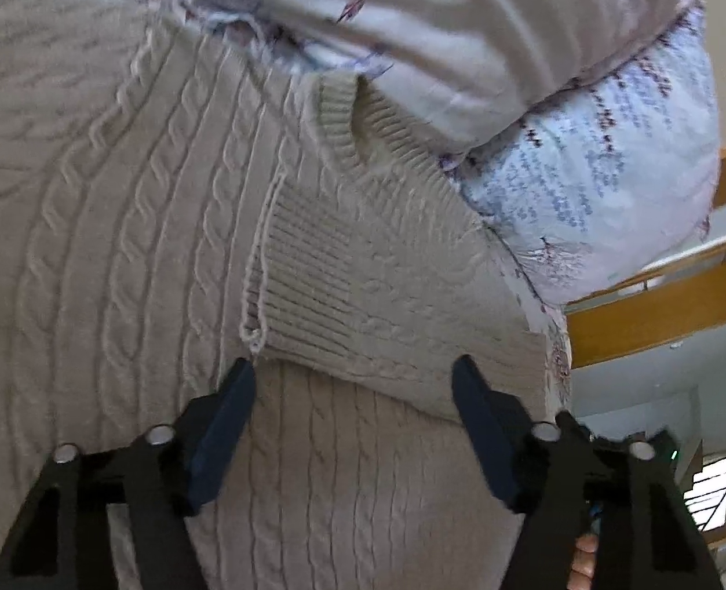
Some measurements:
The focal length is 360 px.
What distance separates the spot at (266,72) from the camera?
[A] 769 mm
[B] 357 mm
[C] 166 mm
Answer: [C] 166 mm
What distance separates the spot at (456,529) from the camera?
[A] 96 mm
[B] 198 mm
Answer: [B] 198 mm
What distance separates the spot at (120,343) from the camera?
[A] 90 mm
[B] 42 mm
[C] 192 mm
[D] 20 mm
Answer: [A] 90 mm
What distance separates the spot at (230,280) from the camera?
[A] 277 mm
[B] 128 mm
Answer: [B] 128 mm
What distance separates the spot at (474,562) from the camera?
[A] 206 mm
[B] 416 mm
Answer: [A] 206 mm
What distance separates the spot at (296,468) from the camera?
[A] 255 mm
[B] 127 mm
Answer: [B] 127 mm
